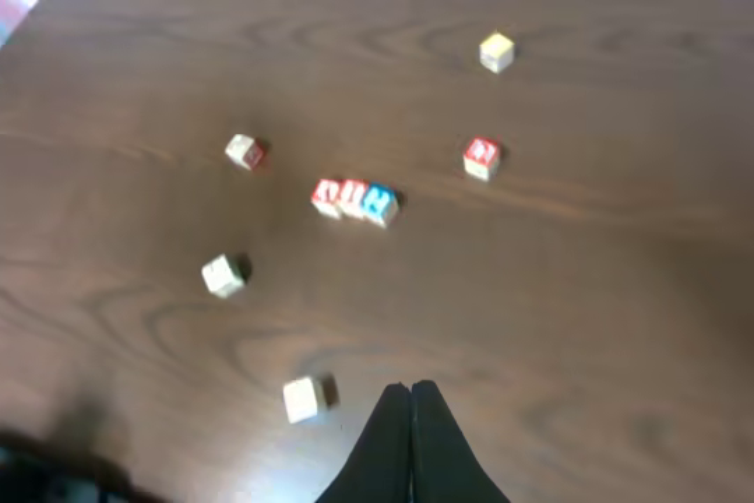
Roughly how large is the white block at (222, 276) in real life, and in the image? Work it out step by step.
Actual span ≈ 4.4 cm
Endpoints: (212, 260), (233, 293)
Span in pixels = √((233 − 212)² + (293 − 260)²) = 39 px
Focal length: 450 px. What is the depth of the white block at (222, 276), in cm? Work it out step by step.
Distance from the camera = focal length × actual span ÷ span in pixels = 450 × 4.4 ÷ 39 = 50.8 cm
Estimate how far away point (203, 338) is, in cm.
51.5
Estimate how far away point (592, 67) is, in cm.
56.7
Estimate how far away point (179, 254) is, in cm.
56.8
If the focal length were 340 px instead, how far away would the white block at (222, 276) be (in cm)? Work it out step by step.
Distance from the camera = focal length × actual span ÷ span in pixels = 340 × 4.4 ÷ 39 = 38.4 cm
